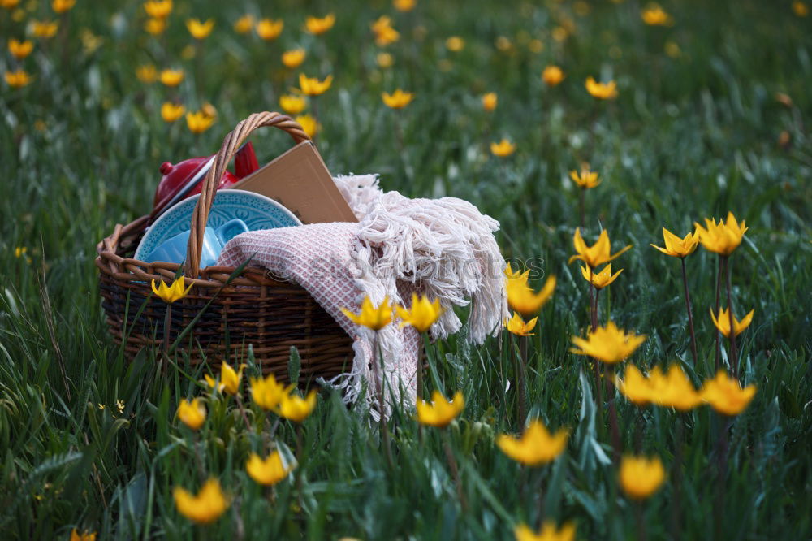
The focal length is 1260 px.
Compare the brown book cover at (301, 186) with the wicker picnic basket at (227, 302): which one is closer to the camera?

Closer: the wicker picnic basket

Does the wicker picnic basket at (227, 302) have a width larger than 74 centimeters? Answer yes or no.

No.

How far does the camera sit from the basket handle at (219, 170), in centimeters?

173.2 centimeters from the camera.

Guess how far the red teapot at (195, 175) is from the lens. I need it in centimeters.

About 190.5 centimeters.

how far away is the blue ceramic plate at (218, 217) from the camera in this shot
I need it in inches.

I'd estimate 75.3 inches.

